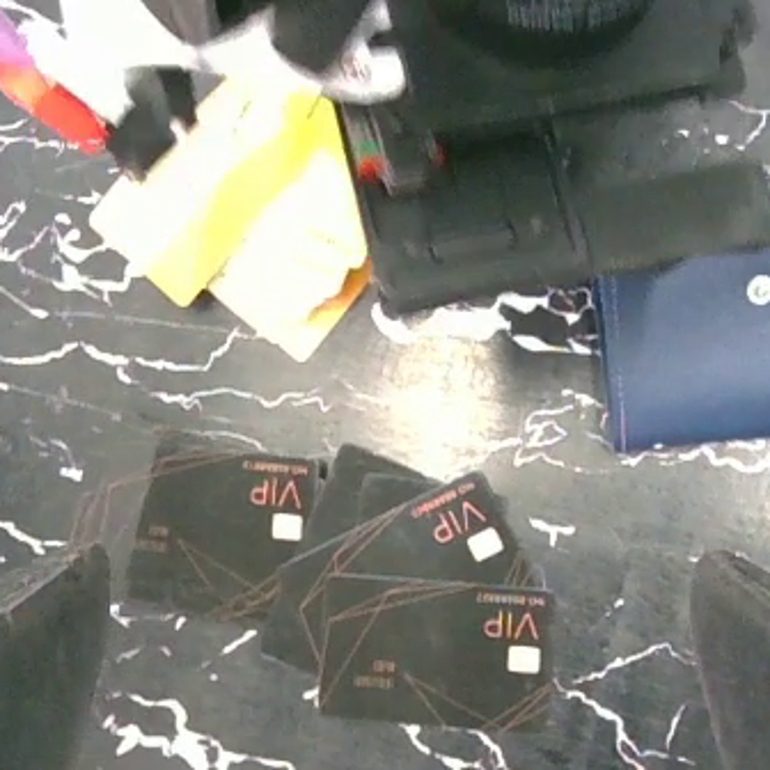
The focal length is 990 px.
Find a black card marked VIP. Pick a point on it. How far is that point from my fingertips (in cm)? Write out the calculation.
Where the fingertips would meet: pixel (392, 567), depth ≈ 14.9 cm
Black card marked VIP: pixel (436, 645), depth ≈ 37.1 cm
Ahead = object depth - fingertip depth = 37.1 - 14.9 = 22.2 cm
Right of the fingertips ≈ 1.3 cm
Down from the fingertips ≈ 5.5 cm
Total distance = √(ahead² + right² + down²) = √(22.2² + 1.3² + 5.5²) = 22.9 cm
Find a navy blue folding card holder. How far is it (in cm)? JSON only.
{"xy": [766, 342], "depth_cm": 33.2}
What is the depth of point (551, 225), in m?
0.235
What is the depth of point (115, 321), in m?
0.397
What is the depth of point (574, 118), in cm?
22.7
